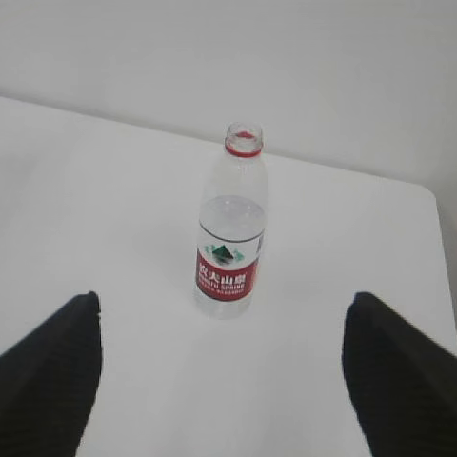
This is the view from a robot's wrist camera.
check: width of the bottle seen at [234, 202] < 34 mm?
Nope

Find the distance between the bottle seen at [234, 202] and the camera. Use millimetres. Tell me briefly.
Approximately 397 mm.

